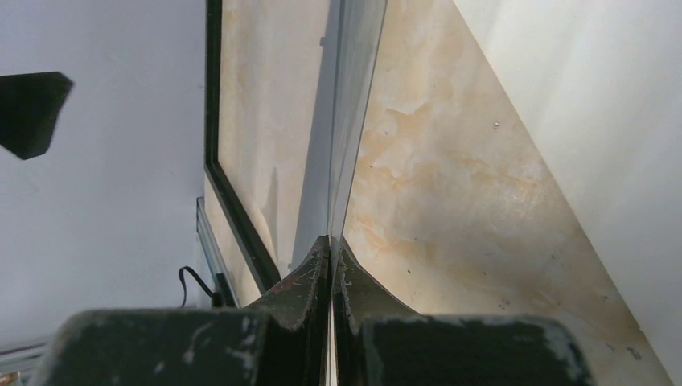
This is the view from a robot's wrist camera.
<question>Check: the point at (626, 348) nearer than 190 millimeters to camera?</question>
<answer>yep</answer>
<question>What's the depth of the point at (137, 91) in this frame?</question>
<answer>539 millimeters</answer>
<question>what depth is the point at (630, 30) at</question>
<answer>79 millimeters</answer>
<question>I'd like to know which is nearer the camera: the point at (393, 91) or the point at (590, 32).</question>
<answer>the point at (590, 32)</answer>
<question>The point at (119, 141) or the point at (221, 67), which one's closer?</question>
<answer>the point at (221, 67)</answer>
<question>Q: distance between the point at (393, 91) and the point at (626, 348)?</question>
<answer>118 millimeters</answer>
